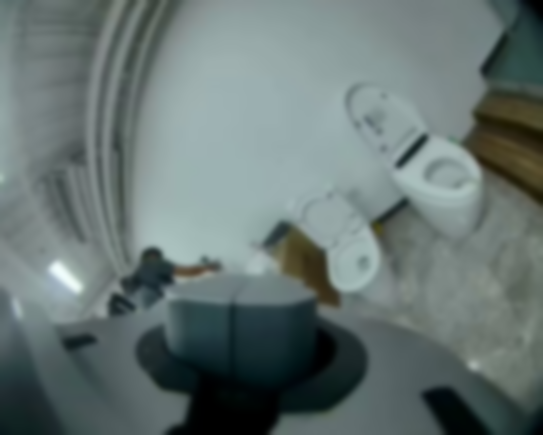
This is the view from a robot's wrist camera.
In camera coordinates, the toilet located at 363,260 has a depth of 1.05 m.
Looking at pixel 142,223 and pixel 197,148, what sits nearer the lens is pixel 197,148.
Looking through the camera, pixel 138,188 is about 1.57 m away.
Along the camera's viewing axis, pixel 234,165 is 1.24 m out.
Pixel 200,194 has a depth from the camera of 1.45 m.
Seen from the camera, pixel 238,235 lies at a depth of 1.66 m.
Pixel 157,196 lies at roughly 1.57 m from the camera.
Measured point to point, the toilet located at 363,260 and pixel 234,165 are 1.26 m apart.
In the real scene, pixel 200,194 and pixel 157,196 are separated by 0.66 m, point to point.
